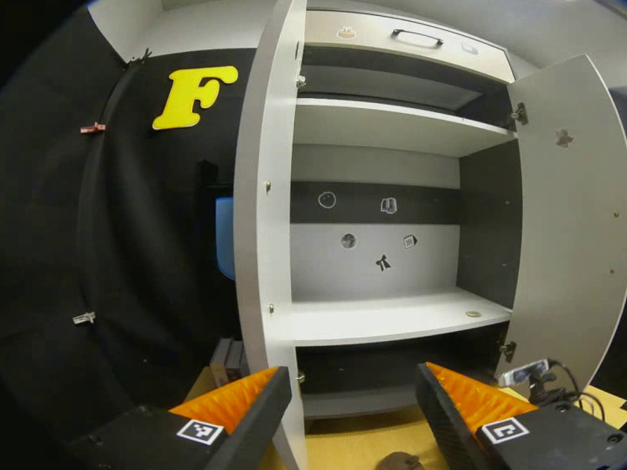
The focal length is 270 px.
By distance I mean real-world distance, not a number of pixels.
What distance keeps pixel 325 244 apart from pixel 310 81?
46.4 cm

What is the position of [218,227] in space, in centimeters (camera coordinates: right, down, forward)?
(-28.7, -2.7, 76.9)

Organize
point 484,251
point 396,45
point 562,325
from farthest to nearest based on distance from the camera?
1. point 484,251
2. point 396,45
3. point 562,325

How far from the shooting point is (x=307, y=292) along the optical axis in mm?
661

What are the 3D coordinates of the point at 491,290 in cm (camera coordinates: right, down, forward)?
(41.9, 14.9, 52.1)

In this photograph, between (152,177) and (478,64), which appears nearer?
(478,64)

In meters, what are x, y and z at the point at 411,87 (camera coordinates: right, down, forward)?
(0.227, -0.423, 0.541)

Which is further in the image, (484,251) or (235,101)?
(235,101)

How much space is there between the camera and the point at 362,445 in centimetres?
39.7

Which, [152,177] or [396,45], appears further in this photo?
[152,177]

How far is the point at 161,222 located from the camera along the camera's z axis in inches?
28.18

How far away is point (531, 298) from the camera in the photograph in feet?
1.23

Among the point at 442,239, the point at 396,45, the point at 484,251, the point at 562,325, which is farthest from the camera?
the point at 442,239

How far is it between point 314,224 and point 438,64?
51.6 centimetres

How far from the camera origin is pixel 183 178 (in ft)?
2.39

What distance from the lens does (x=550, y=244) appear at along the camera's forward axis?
338 mm

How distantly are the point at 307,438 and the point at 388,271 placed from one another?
20.64 inches

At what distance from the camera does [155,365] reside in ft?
2.32

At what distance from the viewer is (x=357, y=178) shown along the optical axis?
0.66m

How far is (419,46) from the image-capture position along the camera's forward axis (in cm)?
39.1

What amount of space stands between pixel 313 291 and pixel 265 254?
1.642 feet

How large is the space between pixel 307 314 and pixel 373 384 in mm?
245

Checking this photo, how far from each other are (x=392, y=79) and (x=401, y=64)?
7.6 centimetres
